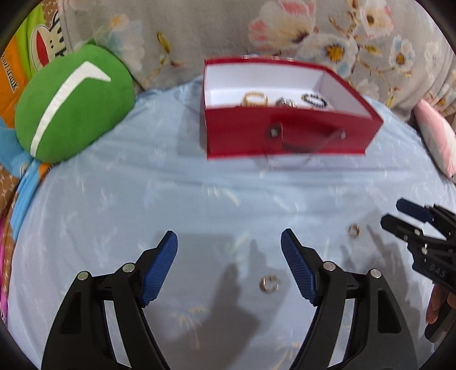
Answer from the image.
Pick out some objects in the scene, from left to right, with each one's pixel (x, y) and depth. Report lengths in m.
1. silver ring: [270, 284], 0.154 m
2. red box: [311, 109], 0.205 m
3. silver ring: [354, 230], 0.184 m

